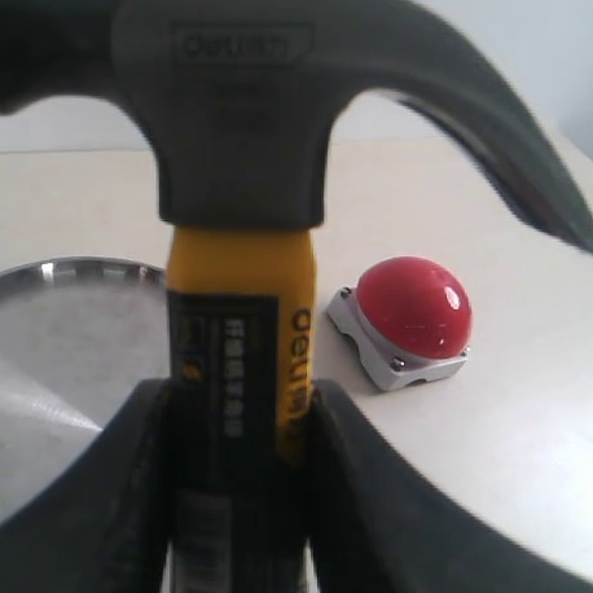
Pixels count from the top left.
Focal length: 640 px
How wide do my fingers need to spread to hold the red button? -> ~0.089 meters
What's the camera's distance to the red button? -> ~0.471 meters
